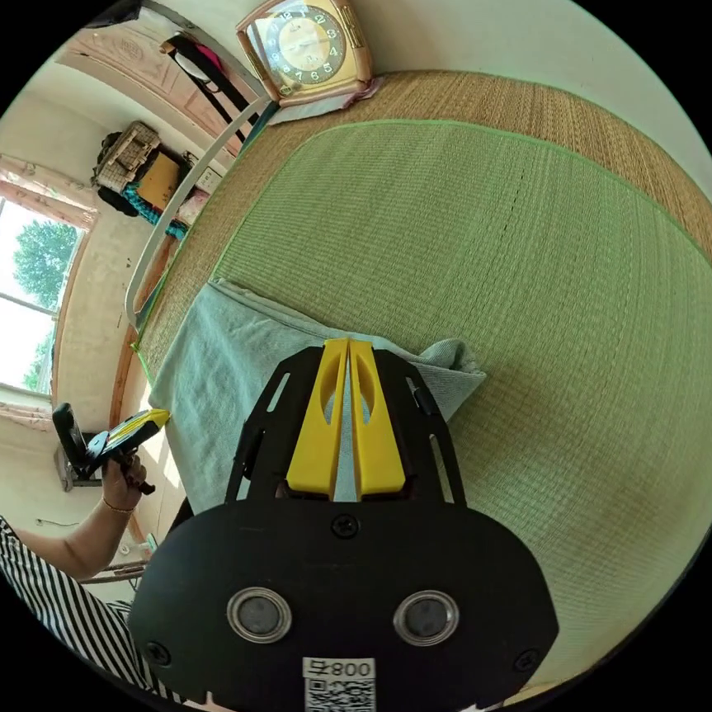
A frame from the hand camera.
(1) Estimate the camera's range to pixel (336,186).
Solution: around 281 millimeters
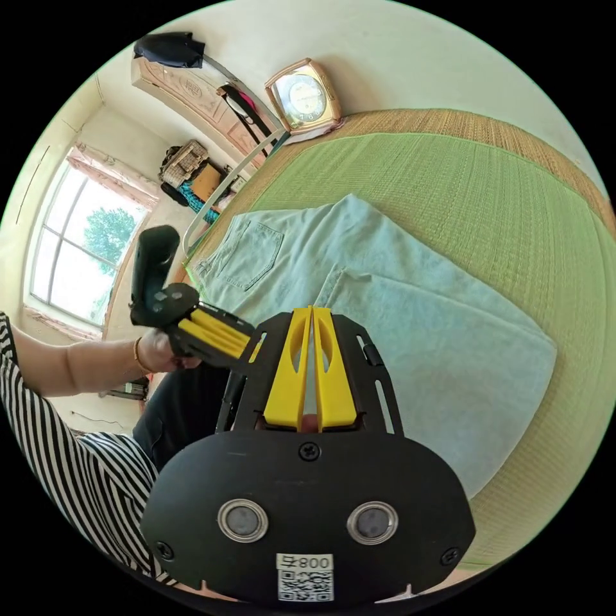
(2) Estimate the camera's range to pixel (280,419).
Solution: around 58 millimeters
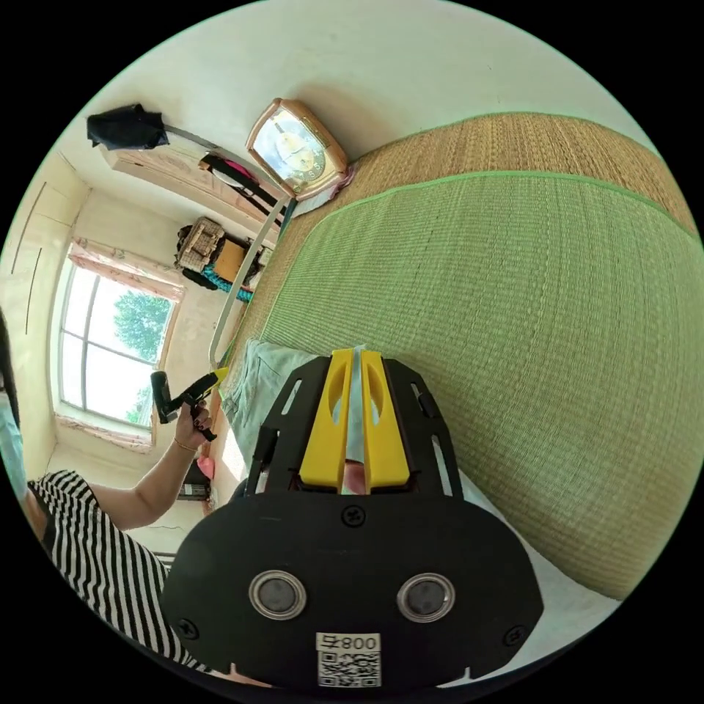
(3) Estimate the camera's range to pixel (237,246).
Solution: around 1638 millimeters
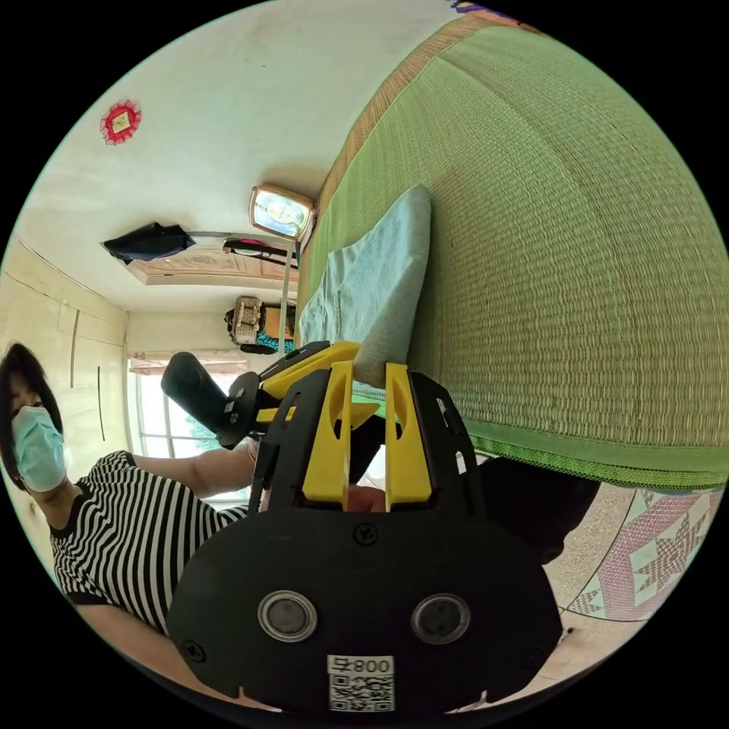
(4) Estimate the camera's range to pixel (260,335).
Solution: around 2195 millimeters
